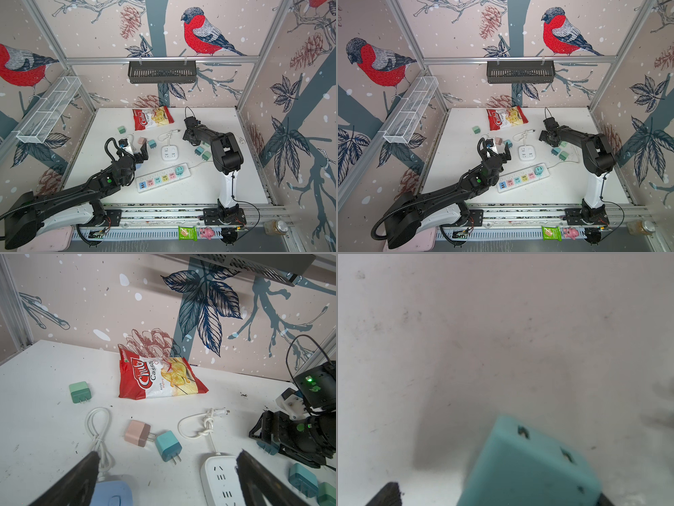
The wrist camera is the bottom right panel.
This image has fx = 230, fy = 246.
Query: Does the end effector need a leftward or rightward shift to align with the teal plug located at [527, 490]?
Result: Relative to my fingers, the teal plug located at [527, 490] is on my right.
